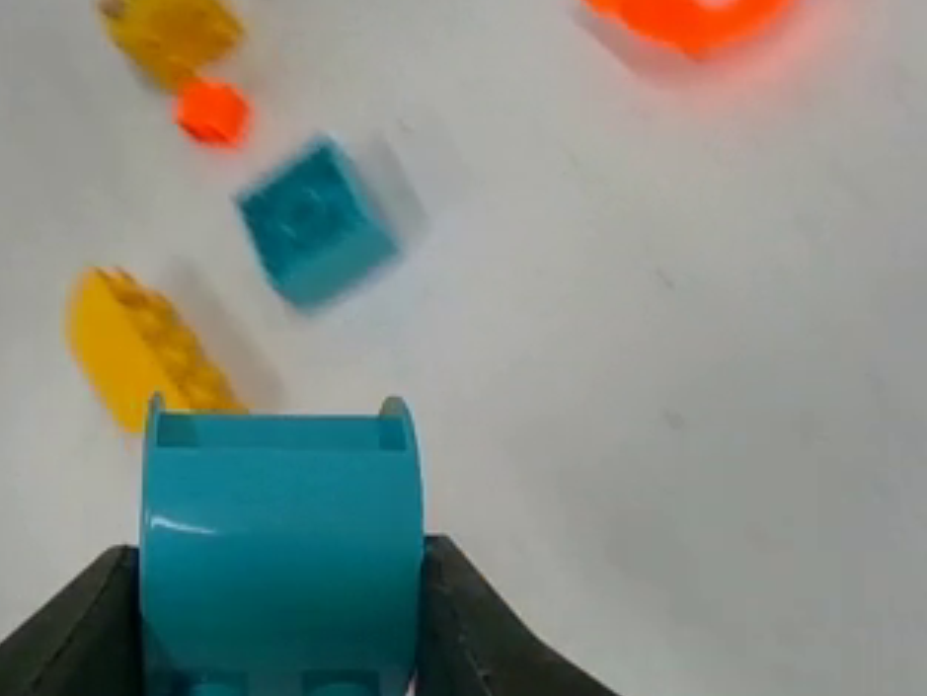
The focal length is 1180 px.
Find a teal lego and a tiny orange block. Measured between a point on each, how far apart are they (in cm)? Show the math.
Teal lego: at (282, 525), depth ≈ 13.2 cm
Tiny orange block: at (211, 111), depth ≈ 34.6 cm
Offset across the image ≈ 10.7 cm
Depth offset = 34.6 - 13.2 = 21.4 cm
Straight-line distance = √(offset across the image² + depth offset²) = √(10.7² + 21.4²) = 23.9 cm
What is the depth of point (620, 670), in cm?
25.4
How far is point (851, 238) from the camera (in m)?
0.256
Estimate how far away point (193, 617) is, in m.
0.131
